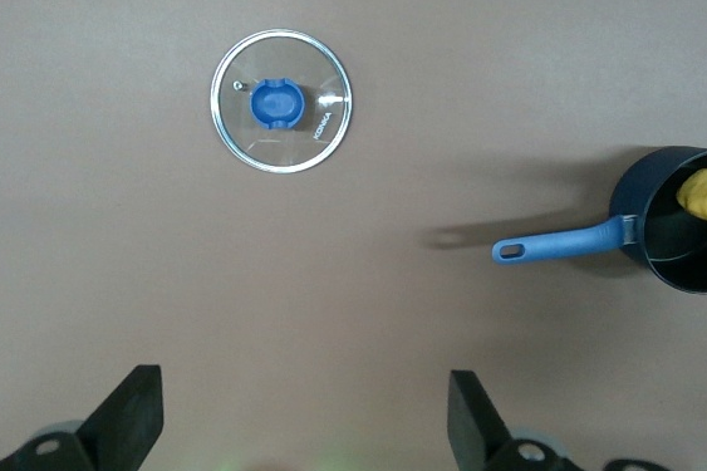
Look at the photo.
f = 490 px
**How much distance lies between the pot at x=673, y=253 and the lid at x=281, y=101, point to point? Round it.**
54 cm

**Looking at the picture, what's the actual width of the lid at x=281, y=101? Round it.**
17 cm

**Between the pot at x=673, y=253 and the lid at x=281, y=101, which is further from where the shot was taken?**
The pot

